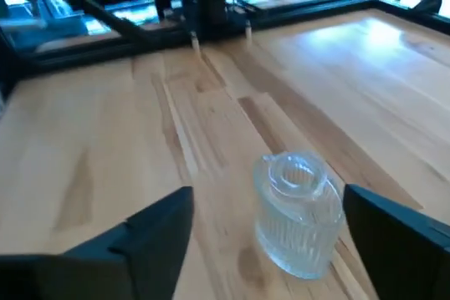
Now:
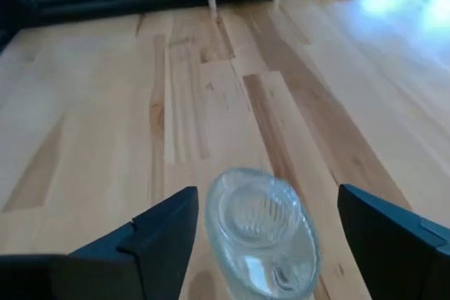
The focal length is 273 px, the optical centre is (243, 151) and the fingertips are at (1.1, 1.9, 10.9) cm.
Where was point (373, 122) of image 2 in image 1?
[351, 122]
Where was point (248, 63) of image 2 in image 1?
[239, 89]
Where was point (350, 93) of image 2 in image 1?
[328, 103]
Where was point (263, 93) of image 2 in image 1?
[258, 110]
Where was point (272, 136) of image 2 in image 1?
[274, 142]
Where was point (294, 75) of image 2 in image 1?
[280, 94]
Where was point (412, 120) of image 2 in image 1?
[380, 118]
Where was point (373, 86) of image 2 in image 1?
[344, 96]
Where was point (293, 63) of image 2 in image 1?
[276, 85]
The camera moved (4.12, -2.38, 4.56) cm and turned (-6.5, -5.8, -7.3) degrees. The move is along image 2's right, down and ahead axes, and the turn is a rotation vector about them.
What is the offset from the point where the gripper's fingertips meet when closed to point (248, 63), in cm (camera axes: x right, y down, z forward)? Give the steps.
Match in image 1: (239, 89)
Lens distortion: small
Corrected for the turn = (239, 89) rotated by (6.5, 5.8, 7.3) degrees = (277, 57)
Shift in x = 277 - 248 = 29 px
Pixels from centre = 277 - 243 = 34 px
Depth = (focal length * move right - pixels from centre * move ahead) / shift = (273 * 4.12 - 34 * 4.56) / 29 = (1124.76 - 155.04) / 29 = 969.72 / 29 = 33.4 cm
Right of the camera = (x - centre x) * depth / focal length = (248 - 243) * 33.4 / 273 = 0.6 cm
Down from the camera = (y - centre y) * depth / focal length = (63 - 151) * 33.4 / 273 = -10.8 cm
From the fingertips = (right, down, depth) - fingertips = (0.6, -10.8, 33.4) - (1.1, 1.9, 10.9) = (-0.5, -12.7, 22.5) cm
Is that point where the fingertips would close? no
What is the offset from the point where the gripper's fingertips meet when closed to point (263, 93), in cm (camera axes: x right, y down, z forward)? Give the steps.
Match in image 1: (258, 110)
Lens distortion: small
Corrected for the turn = (258, 110) rotated by (6.5, 5.8, 7.3) degrees = (294, 81)
Shift in x = 294 - 263 = 31 px
Pixels from centre = 294 - 243 = 51 px
Depth = (focal length * move right - pixels from centre * move ahead) / shift = (273 * 4.12 - 51 * 4.56) / 31 = (1124.76 - 232.56) / 31 = 892.2 / 31 = 28.8 cm
Right of the camera = (x - centre x) * depth / focal length = (263 - 243) * 28.8 / 273 = 2.1 cm
Down from the camera = (y - centre y) * depth / focal length = (93 - 151) * 28.8 / 273 = -6.1 cm
From the fingertips = (right, down, depth) - fingertips = (2.1, -6.1, 28.8) - (1.1, 1.9, 10.9) = (1.0, -8.0, 17.9) cm
Is that point where the fingertips would close? no
